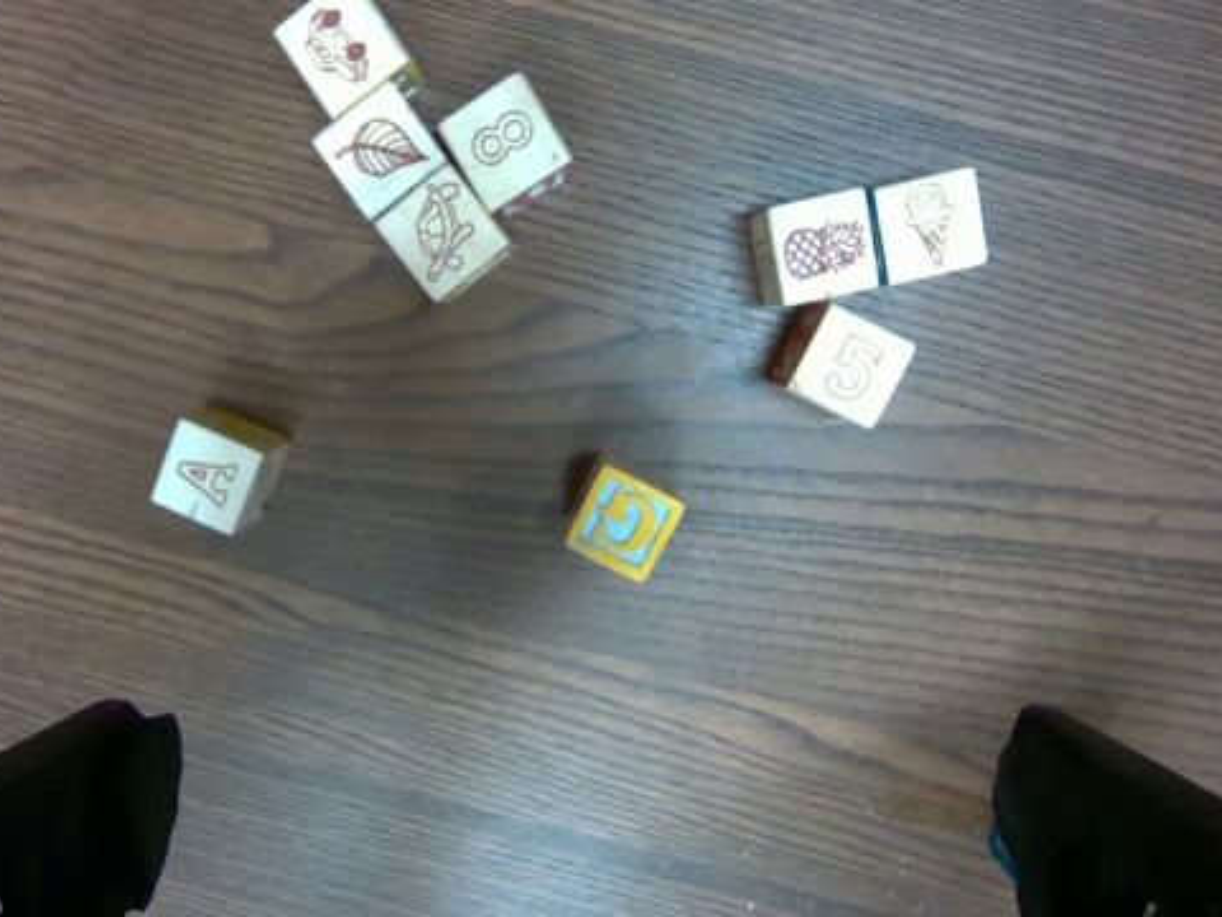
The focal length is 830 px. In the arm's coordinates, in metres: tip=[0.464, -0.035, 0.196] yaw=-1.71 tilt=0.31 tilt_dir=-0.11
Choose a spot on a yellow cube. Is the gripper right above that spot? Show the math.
Yellow cube: pixel (630, 513)
Where the gripper would land: (558, 472)
Offset right in the image: about 0.023 m
Offset up in the image: about -0.008 m
Image right, in the arm's axes = (cos(yaw), sin(yaw)) = (cos(-1.71), sin(-1.71)) = (-0.139, -0.990)
Image up, in the arm's axes = (-sin(yaw), cos(yaw)) = (0.990, -0.139)
Move = offset right * image right + offset up * image up = 0.023 * (-0.139, -0.990) + (-0.008) * (0.990, -0.139) = (-0.011, -0.022) m
New position = tip + move = (0.464, -0.035) + (-0.011, -0.022) = (0.453, -0.057) m
Distance to move = sqrt((-0.011)^2 + (-0.022)^2) = 0.025 m
Lined up (within 0.02 m)? 0.025 >= 0.02, so no
